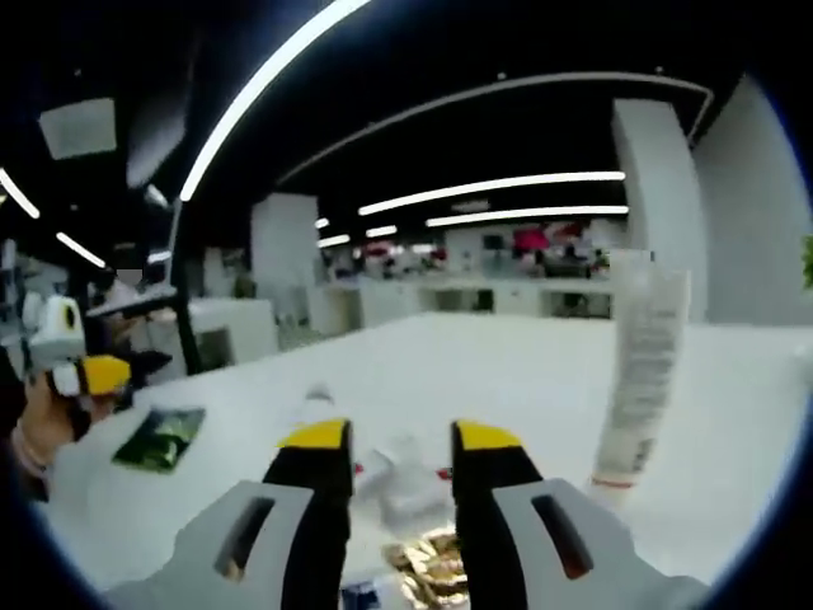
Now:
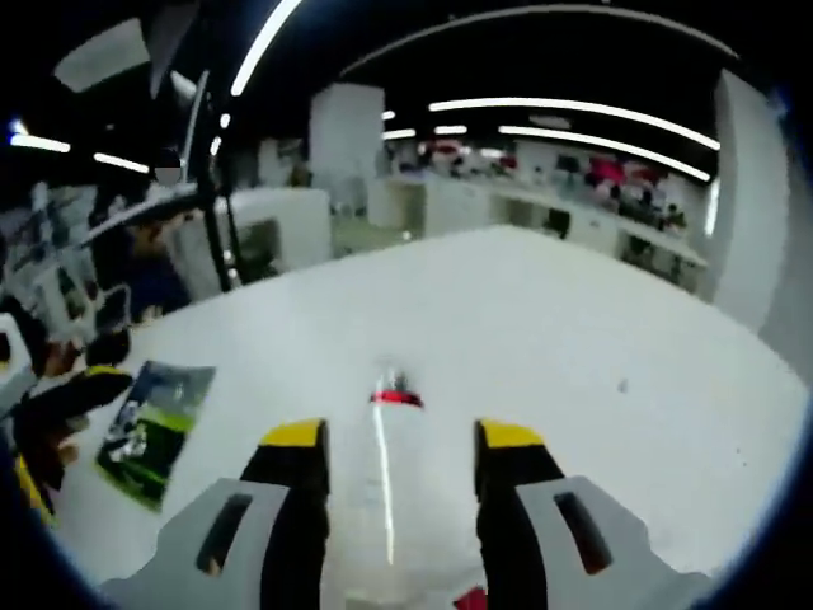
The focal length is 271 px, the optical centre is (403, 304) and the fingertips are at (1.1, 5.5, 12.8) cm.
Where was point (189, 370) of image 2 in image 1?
[186, 411]
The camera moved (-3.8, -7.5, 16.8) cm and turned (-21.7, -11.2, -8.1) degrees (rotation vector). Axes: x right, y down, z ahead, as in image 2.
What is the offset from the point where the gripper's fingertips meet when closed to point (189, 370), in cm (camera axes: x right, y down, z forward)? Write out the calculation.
Match in image 1: (186, 411)
Lens distortion: too large to triangulate
Estimated depth ≈ 22.1 cm
Right of the camera ≈ -23.4 cm
Down from the camera ≈ 7.2 cm
Offset = (right, down, depth) − fingertips = (-23.4, 7.2, 22.1) − (1.1, 5.5, 12.8) = (-24.5, 1.7, 9.3) cm
Is that point where the fingertips would close? no
